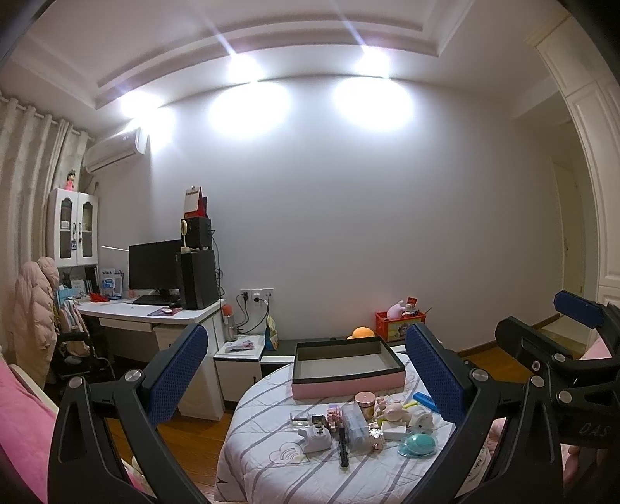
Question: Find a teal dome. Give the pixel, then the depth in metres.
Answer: (x=417, y=444), 0.27 m

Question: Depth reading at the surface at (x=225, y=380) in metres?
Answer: ~1.33 m

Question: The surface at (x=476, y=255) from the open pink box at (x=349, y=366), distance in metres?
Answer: ~1.72 m

